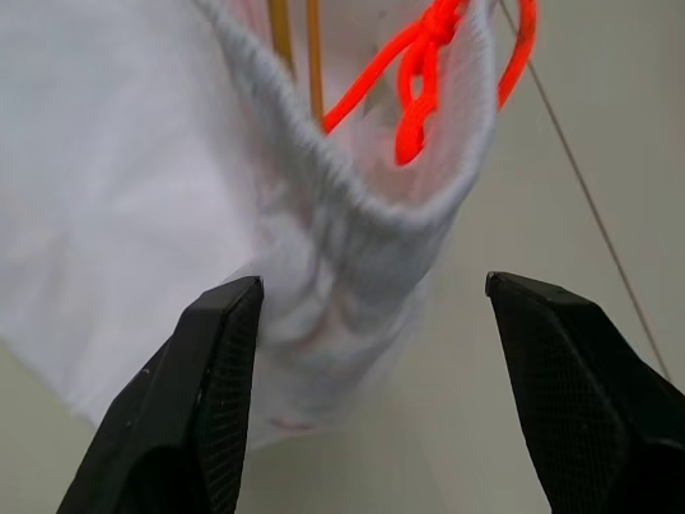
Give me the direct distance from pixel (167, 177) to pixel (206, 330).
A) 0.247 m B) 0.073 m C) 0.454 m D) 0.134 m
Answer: D
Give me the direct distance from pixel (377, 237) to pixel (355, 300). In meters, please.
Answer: 0.018 m
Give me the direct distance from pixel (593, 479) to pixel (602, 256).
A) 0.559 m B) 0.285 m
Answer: B
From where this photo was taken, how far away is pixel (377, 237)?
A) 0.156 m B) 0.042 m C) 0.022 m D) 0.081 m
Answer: D
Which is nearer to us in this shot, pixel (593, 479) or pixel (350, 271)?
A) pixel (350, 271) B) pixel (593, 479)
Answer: B
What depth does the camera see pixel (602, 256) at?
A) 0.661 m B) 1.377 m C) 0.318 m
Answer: C
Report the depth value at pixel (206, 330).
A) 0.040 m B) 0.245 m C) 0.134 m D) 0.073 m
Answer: D
